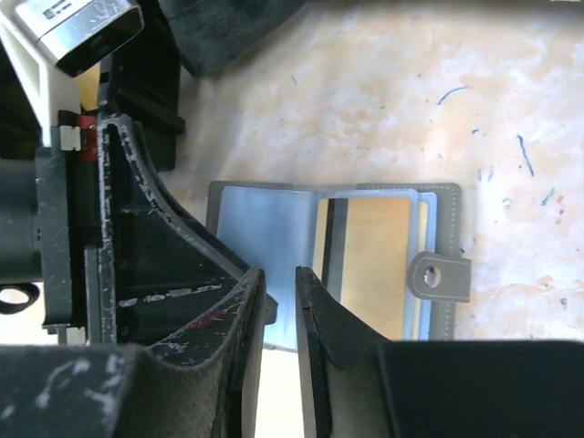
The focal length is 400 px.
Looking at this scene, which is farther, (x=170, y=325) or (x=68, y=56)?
(x=170, y=325)

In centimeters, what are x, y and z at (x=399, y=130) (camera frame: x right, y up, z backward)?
(6.5, 5.4, -24.1)

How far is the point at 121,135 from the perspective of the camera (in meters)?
0.150

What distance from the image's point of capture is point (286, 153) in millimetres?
266

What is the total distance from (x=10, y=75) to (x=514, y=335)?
1.214ft

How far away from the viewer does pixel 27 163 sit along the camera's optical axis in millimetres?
169

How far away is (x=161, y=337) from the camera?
0.581ft

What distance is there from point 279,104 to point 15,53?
162 mm

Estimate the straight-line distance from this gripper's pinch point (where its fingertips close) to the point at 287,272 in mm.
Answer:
94

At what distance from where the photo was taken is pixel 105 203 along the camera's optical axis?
155 millimetres

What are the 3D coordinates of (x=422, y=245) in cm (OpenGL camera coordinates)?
(7.2, -1.5, -21.7)

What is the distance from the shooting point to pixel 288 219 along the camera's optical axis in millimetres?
246

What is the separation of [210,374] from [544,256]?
0.198 m

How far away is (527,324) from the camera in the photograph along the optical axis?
7.80 inches

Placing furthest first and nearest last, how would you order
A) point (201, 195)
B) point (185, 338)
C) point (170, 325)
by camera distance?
point (201, 195), point (170, 325), point (185, 338)

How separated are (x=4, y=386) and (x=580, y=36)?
0.282 metres

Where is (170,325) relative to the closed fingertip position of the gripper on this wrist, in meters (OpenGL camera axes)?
(-0.051, -0.027, -0.029)

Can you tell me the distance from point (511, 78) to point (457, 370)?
9.44 inches

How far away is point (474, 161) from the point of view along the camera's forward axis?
22.2 centimetres

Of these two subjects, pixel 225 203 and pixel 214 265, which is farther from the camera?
pixel 225 203

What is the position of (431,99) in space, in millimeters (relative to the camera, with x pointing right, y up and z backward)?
(84, 72, -238)

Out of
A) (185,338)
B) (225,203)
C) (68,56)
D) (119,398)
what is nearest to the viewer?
(119,398)

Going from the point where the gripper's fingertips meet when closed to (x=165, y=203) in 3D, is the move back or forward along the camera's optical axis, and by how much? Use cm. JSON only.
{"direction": "forward", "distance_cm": 2.0}

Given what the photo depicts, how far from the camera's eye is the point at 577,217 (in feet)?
0.653

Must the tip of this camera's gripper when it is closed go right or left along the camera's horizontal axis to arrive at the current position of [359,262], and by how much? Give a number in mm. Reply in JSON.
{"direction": "right", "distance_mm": 43}

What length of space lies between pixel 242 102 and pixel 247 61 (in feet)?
0.107

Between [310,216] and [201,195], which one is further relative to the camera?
[201,195]
